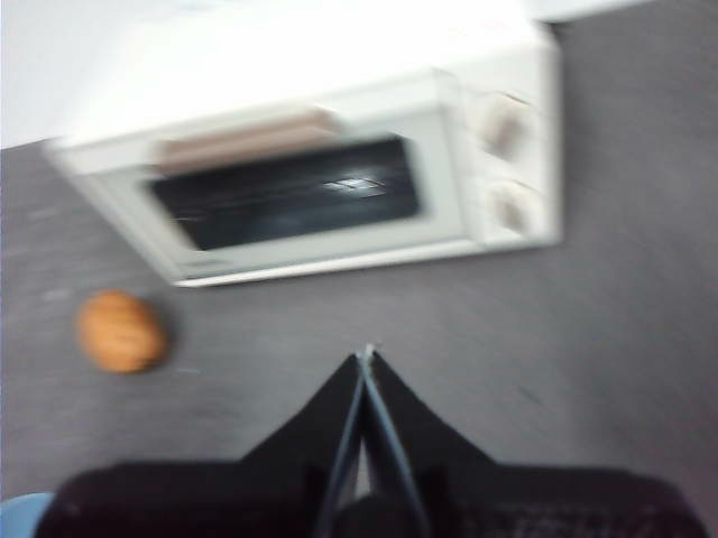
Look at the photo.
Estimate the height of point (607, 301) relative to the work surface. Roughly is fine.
0 cm

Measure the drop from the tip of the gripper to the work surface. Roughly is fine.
26 cm

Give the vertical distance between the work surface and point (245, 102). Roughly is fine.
20 cm

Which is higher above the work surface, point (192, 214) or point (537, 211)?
point (192, 214)

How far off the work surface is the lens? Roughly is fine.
37 cm

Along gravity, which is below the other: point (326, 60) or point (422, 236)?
point (422, 236)

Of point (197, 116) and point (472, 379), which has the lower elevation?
point (472, 379)

